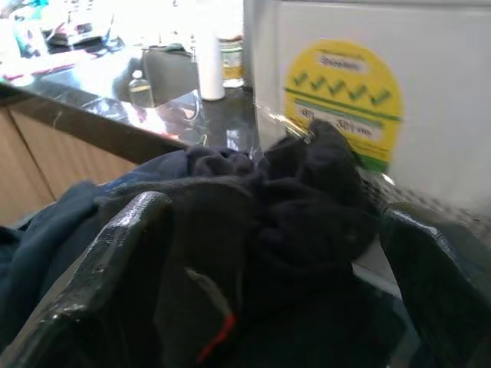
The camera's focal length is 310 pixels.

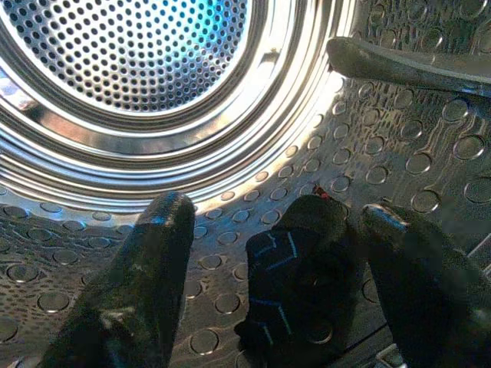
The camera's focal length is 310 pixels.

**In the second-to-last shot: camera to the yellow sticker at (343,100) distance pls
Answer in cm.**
20.1

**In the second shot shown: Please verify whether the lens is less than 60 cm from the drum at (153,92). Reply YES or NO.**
YES

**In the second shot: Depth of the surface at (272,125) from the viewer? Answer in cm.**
49.9

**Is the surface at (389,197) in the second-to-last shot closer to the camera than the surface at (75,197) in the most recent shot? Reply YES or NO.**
YES

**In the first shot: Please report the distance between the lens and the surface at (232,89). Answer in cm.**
77.5

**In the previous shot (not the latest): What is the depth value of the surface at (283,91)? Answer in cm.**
23.8

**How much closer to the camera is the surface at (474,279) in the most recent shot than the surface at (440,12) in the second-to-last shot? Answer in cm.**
7.9

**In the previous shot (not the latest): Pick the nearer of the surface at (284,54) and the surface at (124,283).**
surface at (124,283)

